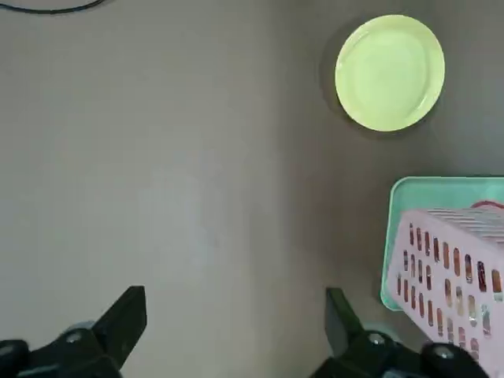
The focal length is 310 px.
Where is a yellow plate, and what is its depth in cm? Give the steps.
Pixel: (389, 72)
Edge pixels: (335, 73), (444, 73)
Size in the image = 444 − 335 = 109 px
Physical size ≈ 18.7 cm
Depth = focal length × physical size ÷ size in the image = 310 × 18.7 ÷ 109 = 53.2 cm
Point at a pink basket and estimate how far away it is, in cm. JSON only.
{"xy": [446, 264], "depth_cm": 37.2}
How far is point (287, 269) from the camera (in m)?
0.591
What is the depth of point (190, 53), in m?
0.517
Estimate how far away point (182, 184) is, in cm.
55.8
